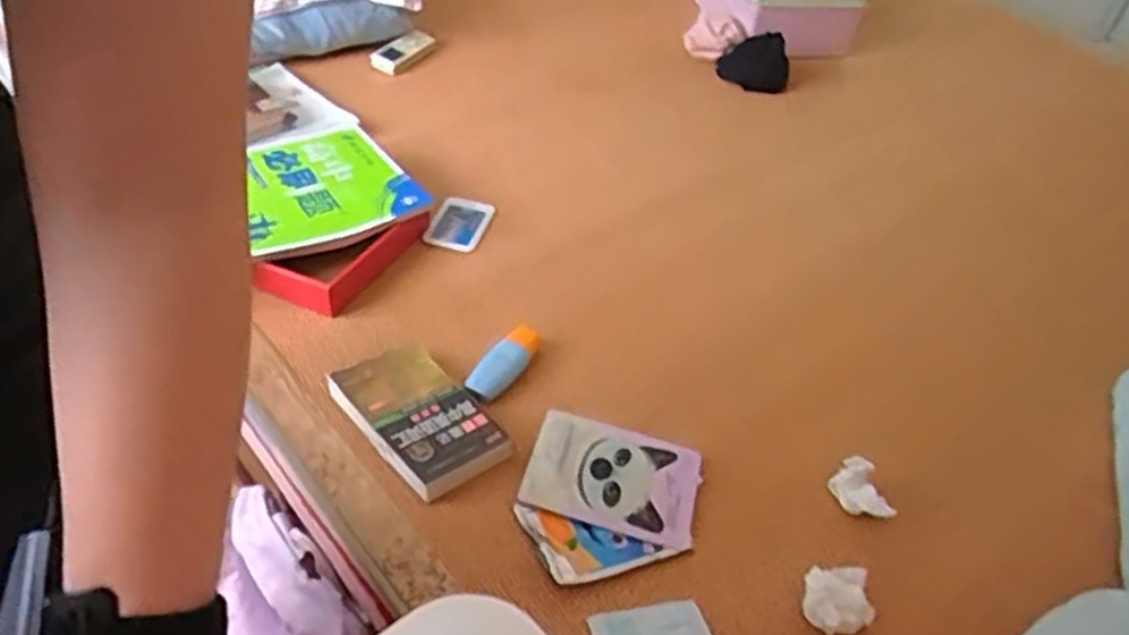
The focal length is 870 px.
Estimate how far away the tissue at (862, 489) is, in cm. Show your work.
Edge pixels: (852, 455), (883, 519)
Real span ~ 6.8 cm
Span in the image = sqrt((883 - 852)**2 + (519 - 455)**2) = 71 px
Depth = focal length * real span / span in the image = 870 * 6.8 / 71 = 83.3 cm
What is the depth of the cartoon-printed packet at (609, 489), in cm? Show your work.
Edge pixels: (530, 455), (695, 506)
Real span ~ 16.4 cm
Span in the image = sqrt((695 - 530)**2 + (506 - 455)**2) = 173 px
Depth = focal length * real span / span in the image = 870 * 16.4 / 173 = 82.5 cm
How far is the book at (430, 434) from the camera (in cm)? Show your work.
Edge pixels: (370, 358), (470, 479)
Real span ~ 15.4 cm
Span in the image = sqrt((470 - 370)**2 + (479 - 358)**2) = 157 px
Depth = focal length * real span / span in the image = 870 * 15.4 / 157 = 85.3 cm
